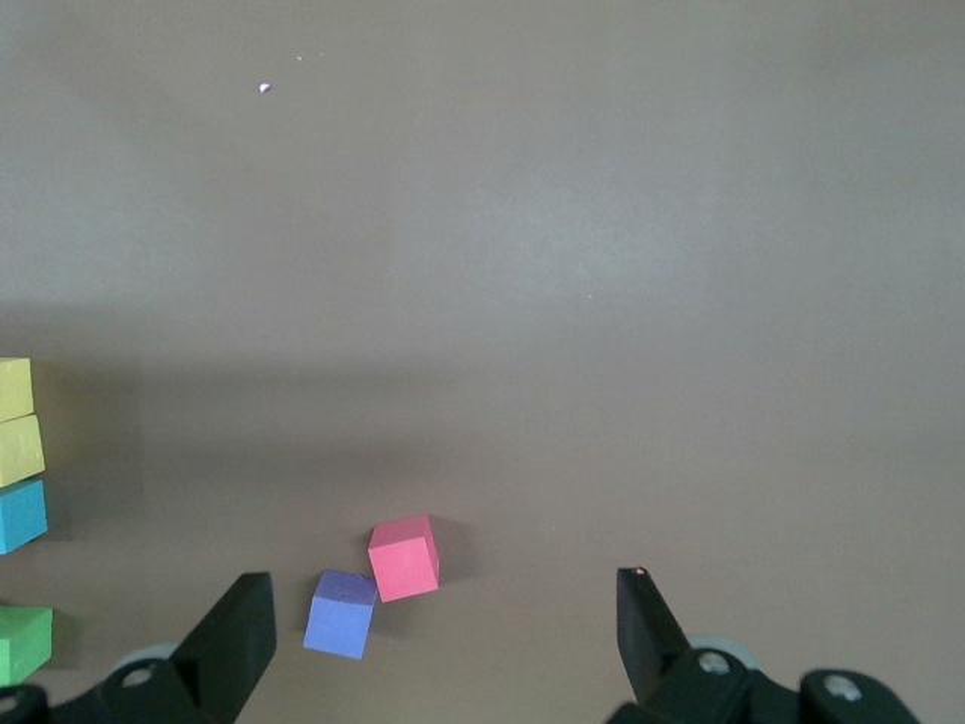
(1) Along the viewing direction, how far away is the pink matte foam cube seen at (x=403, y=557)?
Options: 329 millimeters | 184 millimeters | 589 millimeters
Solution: 589 millimeters
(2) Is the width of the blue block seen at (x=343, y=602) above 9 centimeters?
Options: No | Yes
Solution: No
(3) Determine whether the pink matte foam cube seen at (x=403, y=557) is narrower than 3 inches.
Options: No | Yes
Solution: Yes
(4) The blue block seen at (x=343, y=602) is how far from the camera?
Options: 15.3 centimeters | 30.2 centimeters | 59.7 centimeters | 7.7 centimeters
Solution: 59.7 centimeters
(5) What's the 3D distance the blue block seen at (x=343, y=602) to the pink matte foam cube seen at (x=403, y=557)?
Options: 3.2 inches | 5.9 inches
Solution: 3.2 inches
